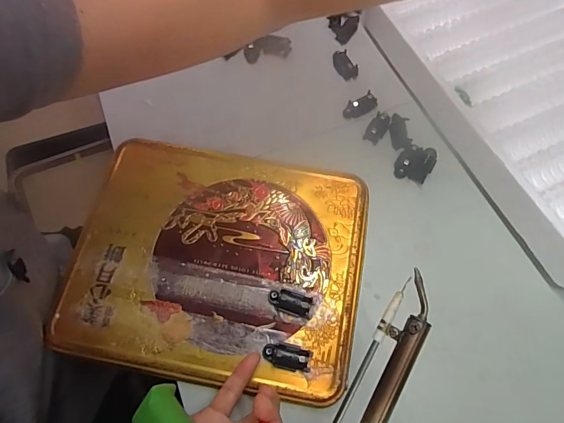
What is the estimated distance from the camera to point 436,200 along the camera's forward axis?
0.356 metres

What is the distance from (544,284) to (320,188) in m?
0.205

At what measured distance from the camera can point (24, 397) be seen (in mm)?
279

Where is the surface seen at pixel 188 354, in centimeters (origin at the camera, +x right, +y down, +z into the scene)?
(-7.2, 10.9, 30.0)

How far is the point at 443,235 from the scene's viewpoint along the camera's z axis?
0.343 m

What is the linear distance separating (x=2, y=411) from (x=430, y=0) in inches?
20.17

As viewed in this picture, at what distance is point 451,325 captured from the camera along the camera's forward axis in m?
0.314

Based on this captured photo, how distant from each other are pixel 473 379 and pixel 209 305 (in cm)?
21.6

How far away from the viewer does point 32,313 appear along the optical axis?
0.980 ft

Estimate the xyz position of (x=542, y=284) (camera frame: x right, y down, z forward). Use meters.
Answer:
(0.218, 0.061, 0.322)

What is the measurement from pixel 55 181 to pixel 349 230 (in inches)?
36.19

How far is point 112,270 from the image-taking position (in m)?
0.325

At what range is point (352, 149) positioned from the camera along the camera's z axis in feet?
1.264

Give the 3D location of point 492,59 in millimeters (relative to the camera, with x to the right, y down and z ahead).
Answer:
(209, -150, 380)

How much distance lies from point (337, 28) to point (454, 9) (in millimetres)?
124

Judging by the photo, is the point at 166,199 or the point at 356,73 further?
the point at 356,73

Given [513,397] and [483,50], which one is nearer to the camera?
[513,397]

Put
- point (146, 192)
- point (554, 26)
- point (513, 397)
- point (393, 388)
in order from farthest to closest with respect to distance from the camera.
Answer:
1. point (554, 26)
2. point (146, 192)
3. point (513, 397)
4. point (393, 388)

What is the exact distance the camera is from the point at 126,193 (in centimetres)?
35.5

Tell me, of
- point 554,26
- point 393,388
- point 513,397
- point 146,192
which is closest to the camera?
point 393,388

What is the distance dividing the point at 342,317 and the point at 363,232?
75 millimetres

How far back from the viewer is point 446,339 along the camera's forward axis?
1.023ft

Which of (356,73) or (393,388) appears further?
(356,73)
